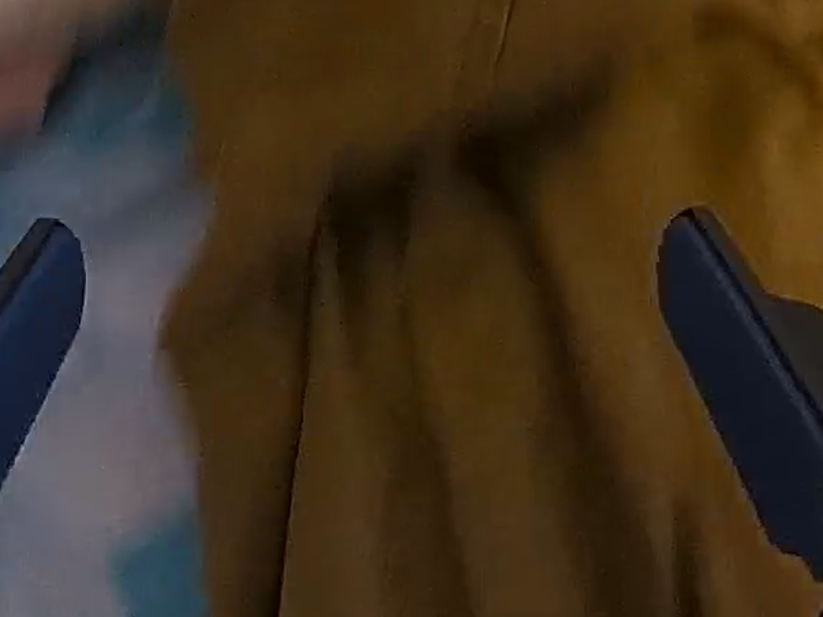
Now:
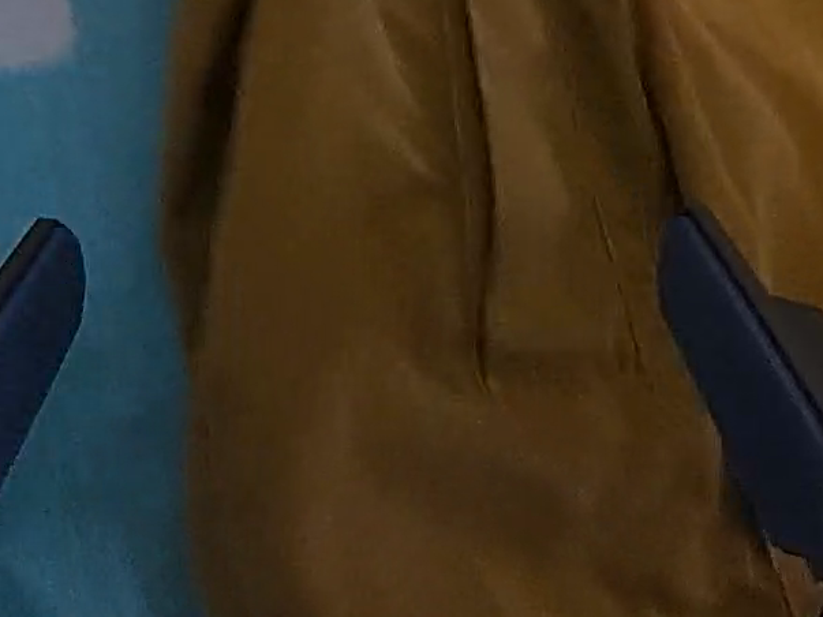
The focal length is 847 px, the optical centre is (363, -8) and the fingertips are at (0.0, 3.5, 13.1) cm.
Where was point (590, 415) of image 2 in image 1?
out of view
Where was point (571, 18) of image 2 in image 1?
[604, 573]
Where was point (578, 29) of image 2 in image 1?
[611, 586]
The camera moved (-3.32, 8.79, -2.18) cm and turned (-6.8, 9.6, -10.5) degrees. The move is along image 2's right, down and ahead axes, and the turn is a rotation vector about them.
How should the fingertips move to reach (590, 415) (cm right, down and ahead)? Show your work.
Match in image 1: out of view, so can't triangulate
Depth: about 11.9 cm
Right of the camera: about 3.6 cm
Down from the camera: about 6.7 cm
Offset = (right, down, depth) - fingertips = (3.6, 6.7, 11.9) - (0.0, 3.5, 13.1) = (3.6, 3.2, -1.2) cm
Would closing now pinch that exact spot? no
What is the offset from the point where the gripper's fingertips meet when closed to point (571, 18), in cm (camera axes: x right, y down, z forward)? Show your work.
Match in image 1: (604, 573)
Lens distortion: too large to triangulate
Depth: about 16.3 cm
Right of the camera = (x - centre x) * depth / focal length = (571 - 363) * 16.3 / 847 = 4.0 cm
Down from the camera = (y - centre y) * depth / focal length = (18 - (-8)) * 16.3 / 847 = 0.5 cm
Offset = (right, down, depth) - fingertips = (4.0, 0.5, 16.3) - (0.0, 3.5, 13.1) = (4.0, -3.0, 3.2) cm
Would closing now pinch that exact spot? no
